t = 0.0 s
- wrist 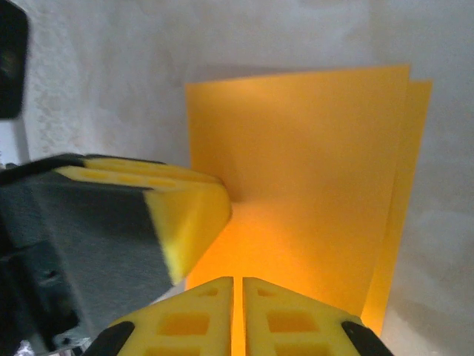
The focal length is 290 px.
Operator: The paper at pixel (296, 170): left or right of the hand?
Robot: right
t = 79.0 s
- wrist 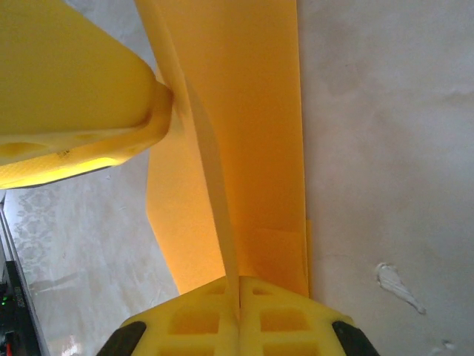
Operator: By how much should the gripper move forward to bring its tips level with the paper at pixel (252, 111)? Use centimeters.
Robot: 3.5
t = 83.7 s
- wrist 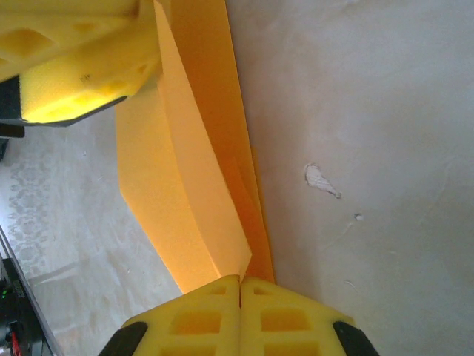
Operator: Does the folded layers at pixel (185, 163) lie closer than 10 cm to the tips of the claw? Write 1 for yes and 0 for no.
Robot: 1
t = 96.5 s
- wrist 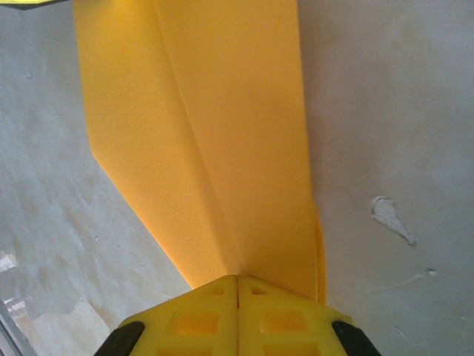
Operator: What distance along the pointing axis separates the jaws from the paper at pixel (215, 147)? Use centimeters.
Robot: 1.9
